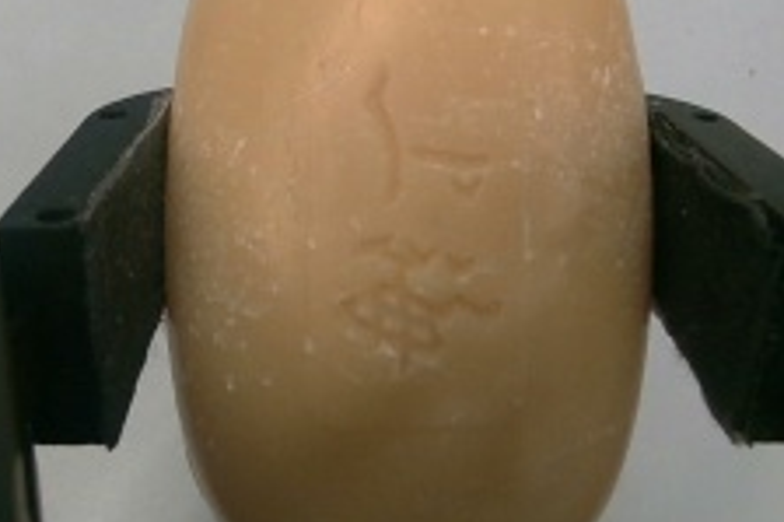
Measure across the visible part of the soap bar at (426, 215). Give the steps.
Real span ≈ 5.5 cm
Endpoints: (169, 215), (649, 215)
Span in pixels = 649 - 169 = 480 px
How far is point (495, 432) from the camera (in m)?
0.077
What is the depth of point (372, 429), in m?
0.076
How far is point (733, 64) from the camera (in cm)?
19.9
